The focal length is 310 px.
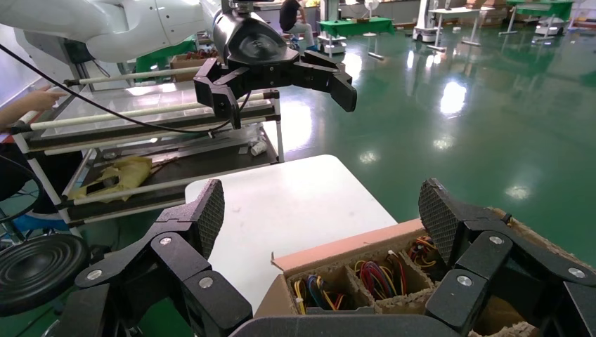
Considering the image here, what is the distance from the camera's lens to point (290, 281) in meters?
0.421

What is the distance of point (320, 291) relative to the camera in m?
0.386

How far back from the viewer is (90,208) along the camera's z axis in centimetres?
127.7

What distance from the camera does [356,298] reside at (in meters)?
0.427

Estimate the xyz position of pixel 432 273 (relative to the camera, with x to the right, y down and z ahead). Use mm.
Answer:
(215, 166, 495)

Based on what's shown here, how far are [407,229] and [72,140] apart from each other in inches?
45.52

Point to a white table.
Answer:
(294,203)

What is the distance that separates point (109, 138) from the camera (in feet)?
3.718

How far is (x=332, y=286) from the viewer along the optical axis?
0.458m

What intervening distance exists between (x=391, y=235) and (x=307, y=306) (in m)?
0.207

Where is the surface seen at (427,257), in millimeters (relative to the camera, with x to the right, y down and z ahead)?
(206, 139, 493)

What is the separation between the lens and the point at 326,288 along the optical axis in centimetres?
45.4

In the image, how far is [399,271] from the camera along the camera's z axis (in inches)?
18.40
